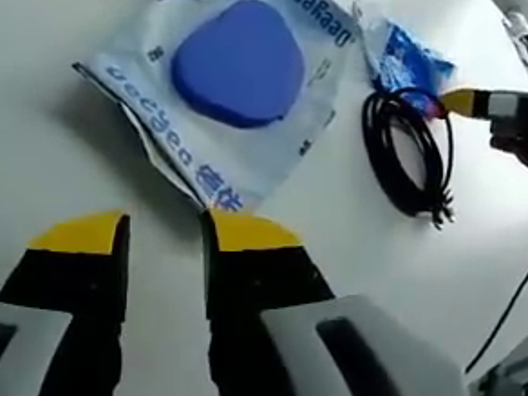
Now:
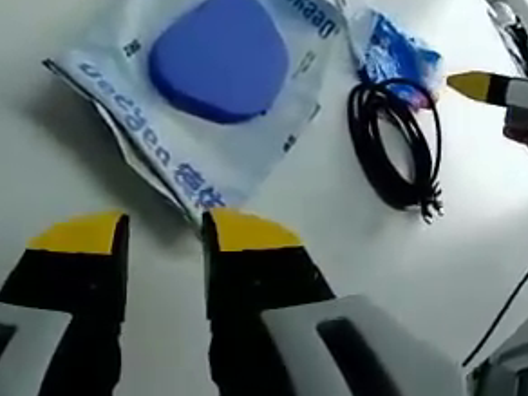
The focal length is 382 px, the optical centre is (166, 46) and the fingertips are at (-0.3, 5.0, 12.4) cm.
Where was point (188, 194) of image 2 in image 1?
[208, 194]
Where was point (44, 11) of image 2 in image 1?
[70, 18]
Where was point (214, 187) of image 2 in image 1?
[232, 188]
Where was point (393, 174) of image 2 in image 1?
[405, 181]
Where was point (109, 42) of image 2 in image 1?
[134, 48]
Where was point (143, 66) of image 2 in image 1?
[166, 71]
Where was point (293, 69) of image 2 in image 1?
[309, 76]
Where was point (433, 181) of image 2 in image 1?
[444, 189]
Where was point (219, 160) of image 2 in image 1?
[238, 162]
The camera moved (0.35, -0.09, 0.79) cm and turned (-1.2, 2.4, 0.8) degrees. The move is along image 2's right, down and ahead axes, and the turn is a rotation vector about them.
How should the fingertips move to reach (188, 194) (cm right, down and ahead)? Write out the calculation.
Match in image 1: (208, 194)
Lens distortion: small
With the camera's turn undone = (208, 194) rotated by (1.2, -2.4, -0.8) degrees = (194, 184)
Disparity in y = 184 - 194 = -10 px
Pixels from centre = 184 - 46 = 138 px
Depth = (focal length * move down - pixels from centre * move ahead) / disparity = (382 * (-0.09) - 138 * 0.79) / (-10) = (-34.38 - 109.02) / (-10) = -143.4 / (-10) = 14.3 cm
Right of the camera: about 0.9 cm
Down from the camera: about 5.9 cm
From the fingertips = (right, down, depth) - fingertips = (0.9, 5.9, 14.3) - (-0.3, 5.0, 12.4) = (1.2, 0.9, 1.9) cm
Is that point where the fingertips would close? no
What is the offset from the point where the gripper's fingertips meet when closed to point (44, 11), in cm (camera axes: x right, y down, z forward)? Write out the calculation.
Match in image 1: (70, 18)
Lens distortion: small
With the camera's turn undone = (70, 18) rotated by (1.2, -2.4, -0.8) degrees = (52, 11)
Disparity in x = 52 - 44 = 8 px, too small to triangulate
Depth: about 19.3 cm
Right of the camera: about -6.4 cm
Down from the camera: about -1.8 cm
From the fingertips = (right, down, depth) - fingertips = (-6.4, -1.8, 19.3) - (-0.3, 5.0, 12.4) = (-6.1, -6.8, 6.9) cm
Is that point where the fingertips would close? no
